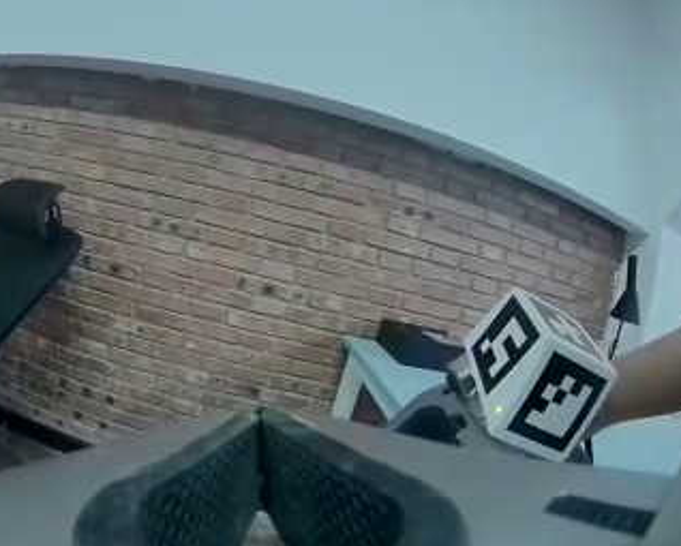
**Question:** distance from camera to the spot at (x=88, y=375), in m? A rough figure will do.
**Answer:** 0.88 m

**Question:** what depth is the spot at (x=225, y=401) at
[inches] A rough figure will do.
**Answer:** 40 in

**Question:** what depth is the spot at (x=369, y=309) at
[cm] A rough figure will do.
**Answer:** 109 cm

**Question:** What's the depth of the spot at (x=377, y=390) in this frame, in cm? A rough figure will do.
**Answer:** 77 cm

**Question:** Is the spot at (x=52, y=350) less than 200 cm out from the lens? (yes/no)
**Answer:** yes

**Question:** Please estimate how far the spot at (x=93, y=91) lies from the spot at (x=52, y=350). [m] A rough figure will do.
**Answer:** 0.95 m

